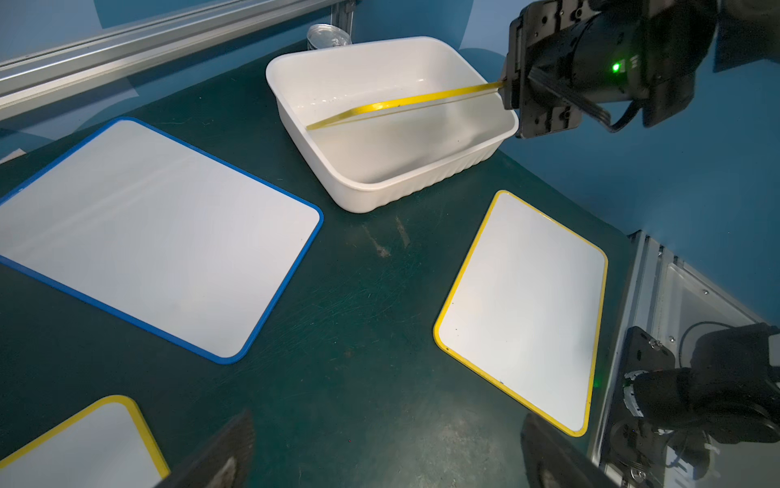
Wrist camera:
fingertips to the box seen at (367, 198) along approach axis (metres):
0.268
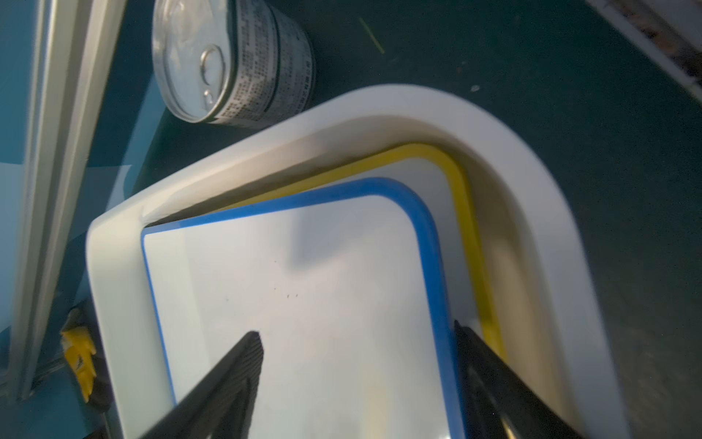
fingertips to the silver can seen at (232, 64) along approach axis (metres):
0.067
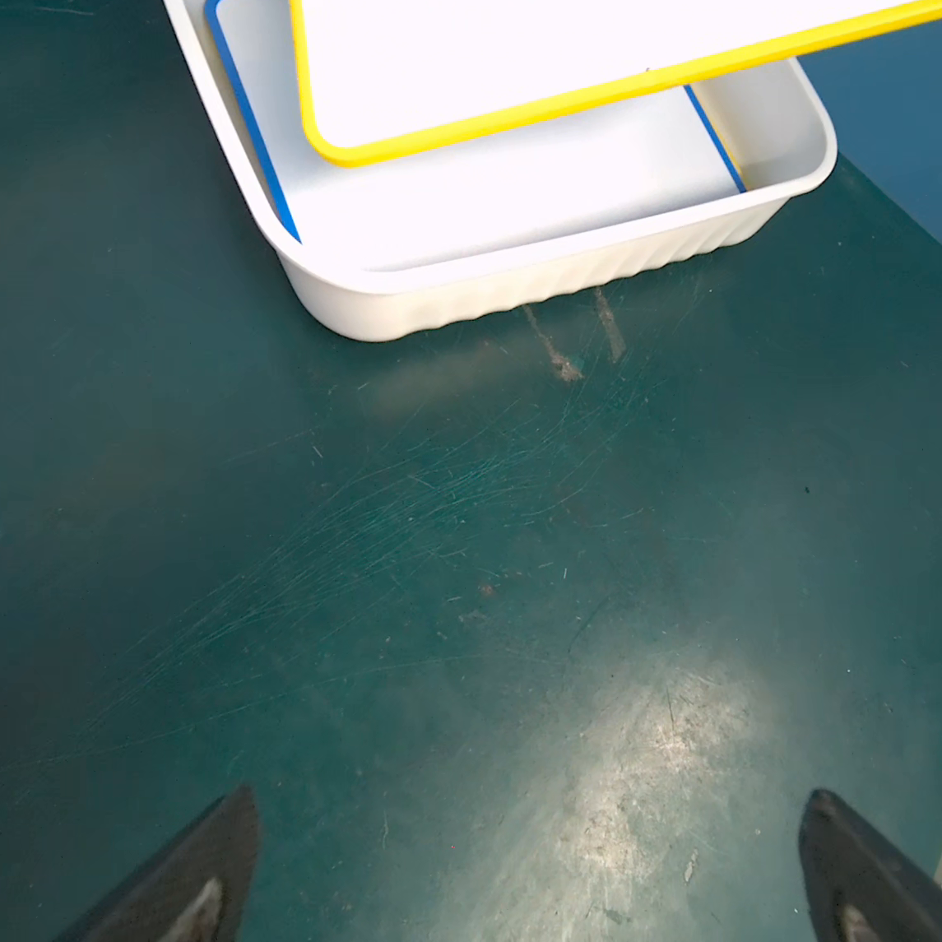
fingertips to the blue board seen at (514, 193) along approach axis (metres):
0.307
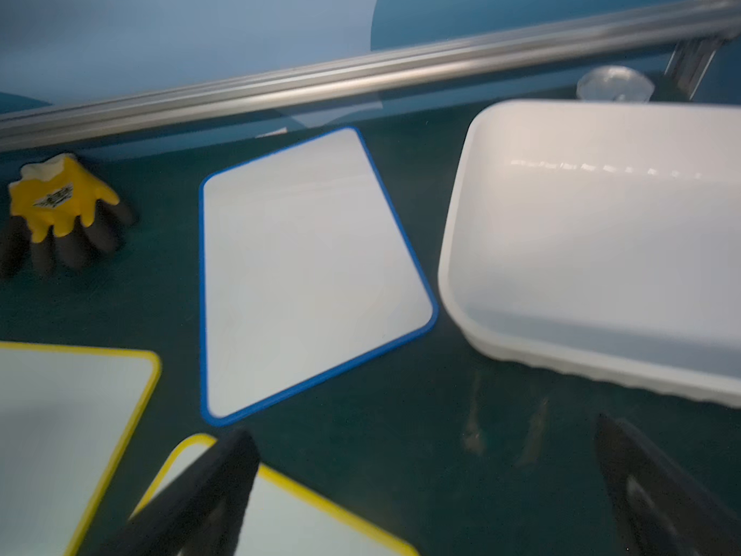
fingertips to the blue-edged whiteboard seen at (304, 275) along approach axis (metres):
0.260
